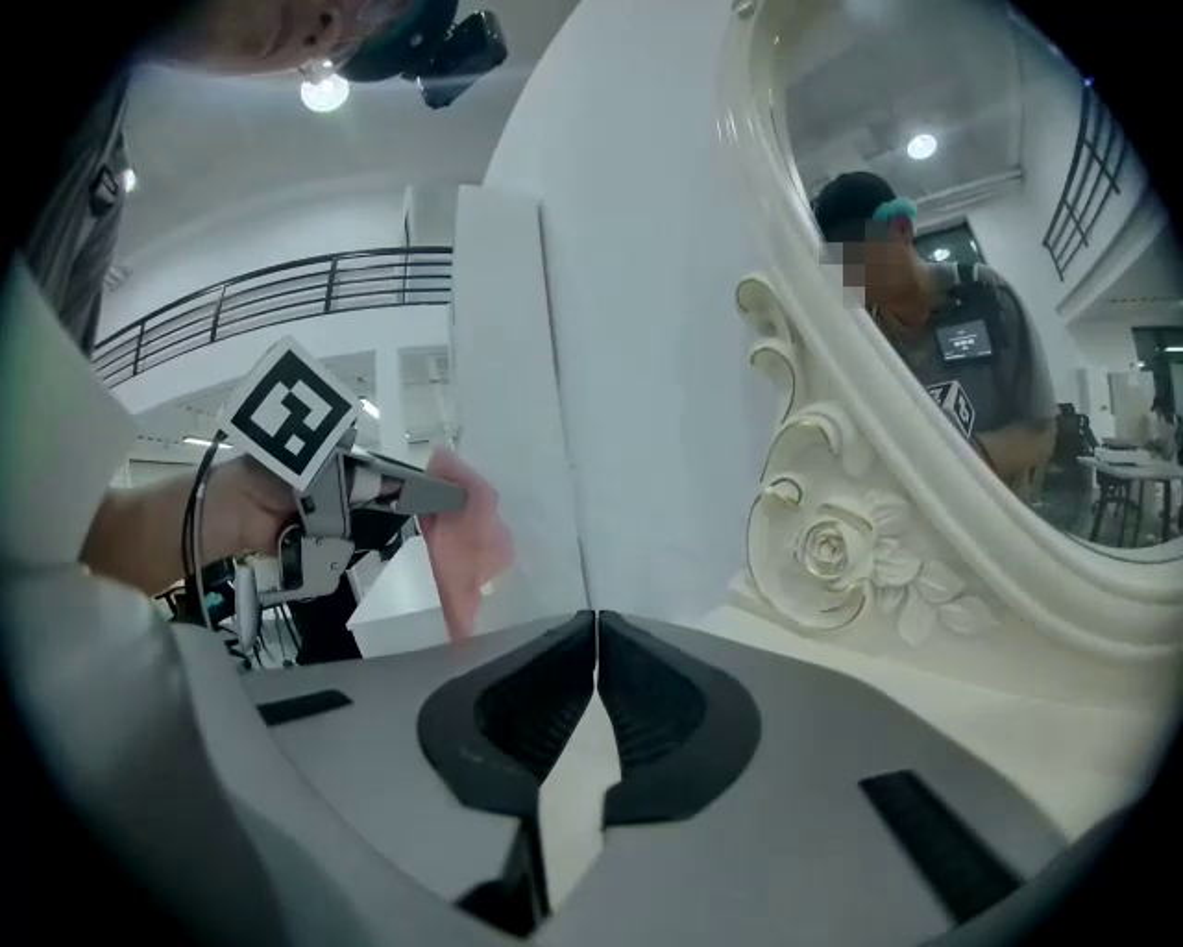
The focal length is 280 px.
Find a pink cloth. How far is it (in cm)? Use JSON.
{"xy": [470, 544], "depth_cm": 26.4}
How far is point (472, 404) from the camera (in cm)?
64.6
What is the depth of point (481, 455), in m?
0.652
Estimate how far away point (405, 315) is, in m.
2.398
